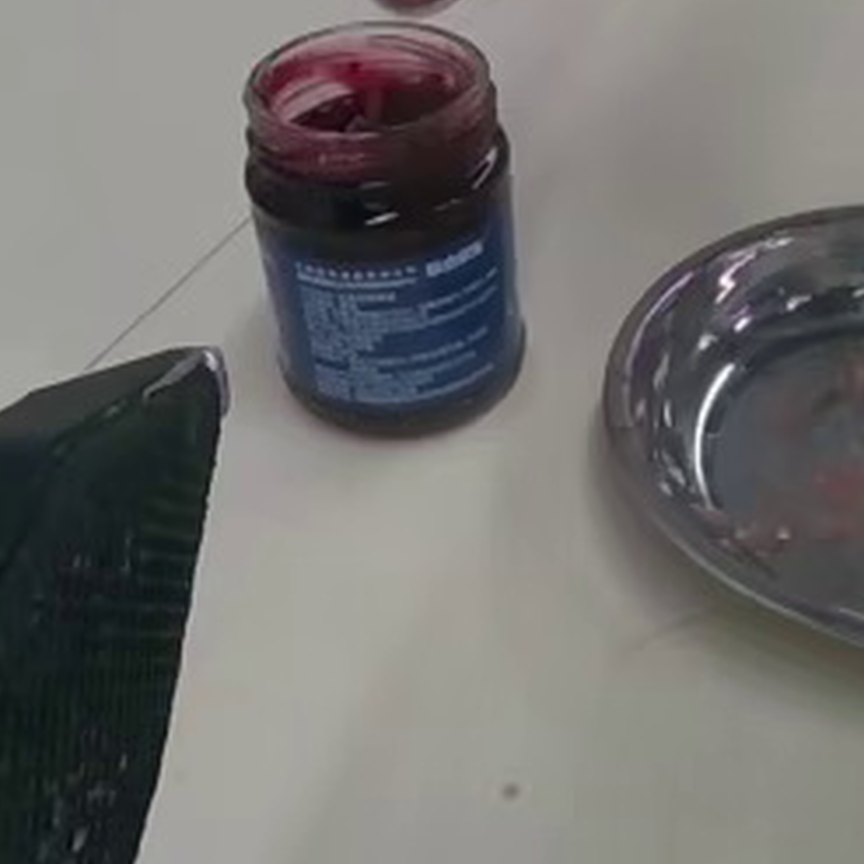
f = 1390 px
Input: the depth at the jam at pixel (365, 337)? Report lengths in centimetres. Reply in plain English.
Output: In camera coordinates, the jam at pixel (365, 337) has a depth of 29.1 centimetres.
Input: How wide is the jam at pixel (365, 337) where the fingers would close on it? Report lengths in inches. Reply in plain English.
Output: To grasp the jam at pixel (365, 337), the gripper must open about 2.0 inches.
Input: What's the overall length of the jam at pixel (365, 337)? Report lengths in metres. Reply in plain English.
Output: Based on the photo, the length of the jam at pixel (365, 337) is estimated at 0.090 metres.
